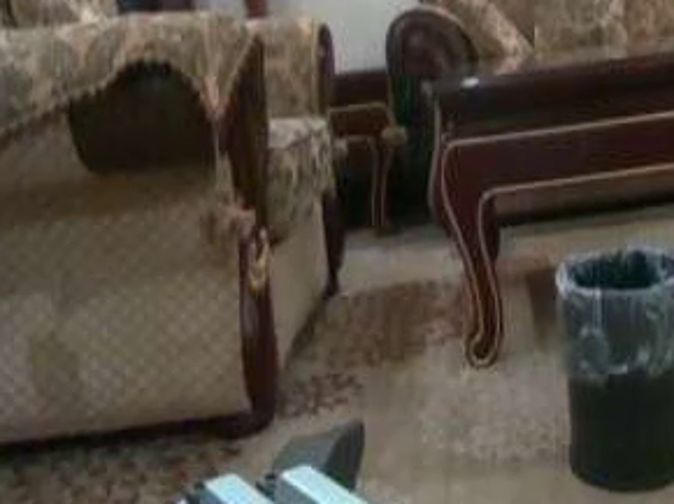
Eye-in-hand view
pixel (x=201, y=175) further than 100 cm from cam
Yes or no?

yes

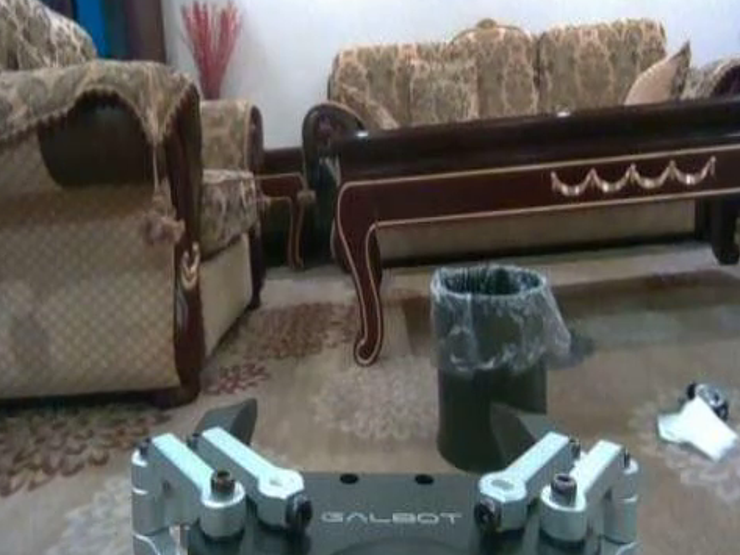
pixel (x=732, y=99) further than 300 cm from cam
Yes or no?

no

